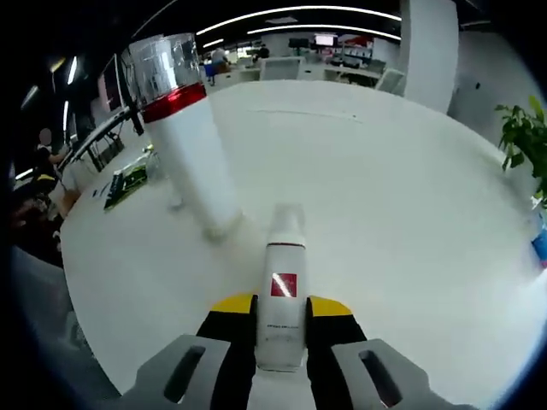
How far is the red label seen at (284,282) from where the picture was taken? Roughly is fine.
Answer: The depth is 11cm.
